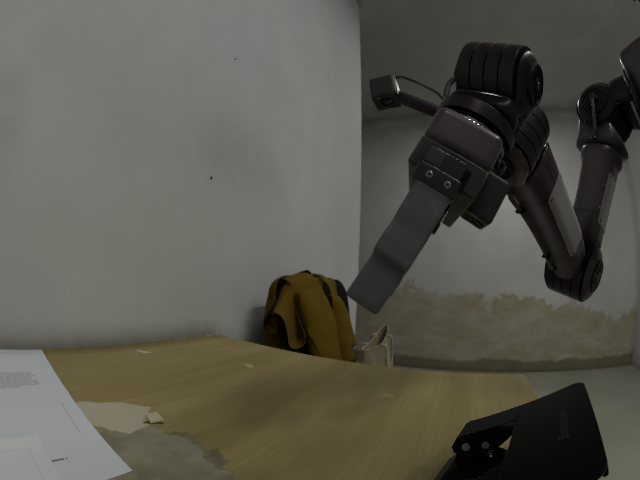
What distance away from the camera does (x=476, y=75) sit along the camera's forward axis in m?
0.193

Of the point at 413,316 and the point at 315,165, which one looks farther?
the point at 413,316

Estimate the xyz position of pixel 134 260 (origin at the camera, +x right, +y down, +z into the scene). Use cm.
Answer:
(-30.6, 3.4, 42.4)

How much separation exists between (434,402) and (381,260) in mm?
226

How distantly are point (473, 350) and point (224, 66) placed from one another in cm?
290.9

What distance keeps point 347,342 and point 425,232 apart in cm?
60.7

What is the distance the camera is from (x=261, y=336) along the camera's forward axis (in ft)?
2.380

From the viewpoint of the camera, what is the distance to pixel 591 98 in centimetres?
31.8

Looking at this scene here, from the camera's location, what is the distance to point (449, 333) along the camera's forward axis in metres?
2.585

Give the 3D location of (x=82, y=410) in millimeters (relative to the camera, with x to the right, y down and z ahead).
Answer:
(-206, 148, 169)

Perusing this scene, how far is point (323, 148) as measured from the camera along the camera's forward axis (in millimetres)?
1061

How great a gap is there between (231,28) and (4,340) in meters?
0.793

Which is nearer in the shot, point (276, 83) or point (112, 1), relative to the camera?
point (112, 1)

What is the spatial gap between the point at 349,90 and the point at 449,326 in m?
2.296

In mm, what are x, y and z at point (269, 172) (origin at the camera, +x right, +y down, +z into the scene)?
(-134, -179, 767)

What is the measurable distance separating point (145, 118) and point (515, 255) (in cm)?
293.8

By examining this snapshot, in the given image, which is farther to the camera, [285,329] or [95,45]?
[285,329]

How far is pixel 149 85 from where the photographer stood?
0.426 m

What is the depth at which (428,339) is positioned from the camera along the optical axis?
2.669 m

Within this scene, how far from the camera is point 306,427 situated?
8.87 inches

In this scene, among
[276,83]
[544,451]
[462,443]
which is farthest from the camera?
[276,83]

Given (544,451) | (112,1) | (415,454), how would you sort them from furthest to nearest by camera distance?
(112,1)
(415,454)
(544,451)

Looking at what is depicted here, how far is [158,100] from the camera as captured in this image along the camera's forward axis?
449 millimetres
